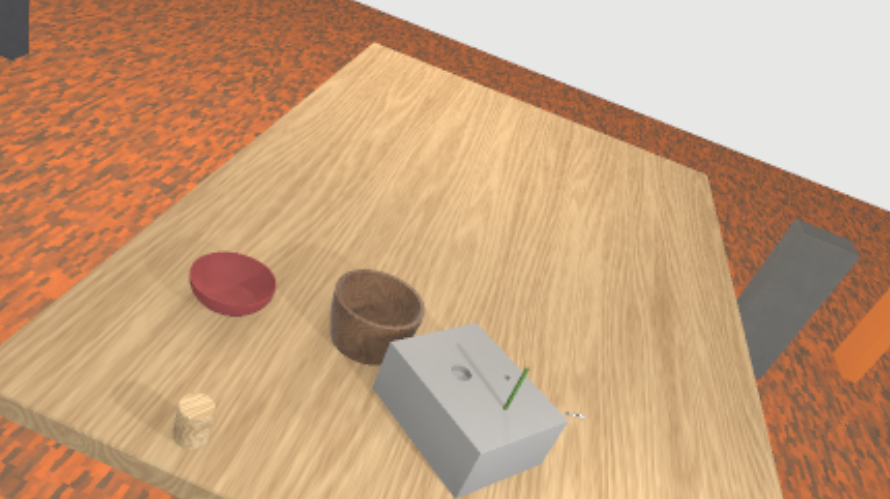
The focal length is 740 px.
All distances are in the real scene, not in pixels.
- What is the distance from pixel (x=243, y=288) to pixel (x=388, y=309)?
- 0.169 metres
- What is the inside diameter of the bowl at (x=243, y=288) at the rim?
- 0.092 metres
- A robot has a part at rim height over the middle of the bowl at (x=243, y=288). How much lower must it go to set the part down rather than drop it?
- 0.030 metres
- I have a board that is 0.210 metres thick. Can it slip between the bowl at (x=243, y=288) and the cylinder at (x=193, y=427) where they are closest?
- No
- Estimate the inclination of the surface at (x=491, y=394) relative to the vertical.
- 90 degrees
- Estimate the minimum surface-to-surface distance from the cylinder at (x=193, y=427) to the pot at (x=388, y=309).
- 0.181 metres
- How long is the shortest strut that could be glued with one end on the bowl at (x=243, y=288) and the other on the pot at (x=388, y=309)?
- 0.063 metres
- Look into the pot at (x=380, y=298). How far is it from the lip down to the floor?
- 0.059 metres
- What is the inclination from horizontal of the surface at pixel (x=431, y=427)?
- 90 degrees
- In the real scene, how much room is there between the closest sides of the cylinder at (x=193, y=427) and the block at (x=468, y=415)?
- 0.188 metres
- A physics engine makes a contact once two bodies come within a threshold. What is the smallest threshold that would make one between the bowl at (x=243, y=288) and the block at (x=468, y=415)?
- 0.143 metres
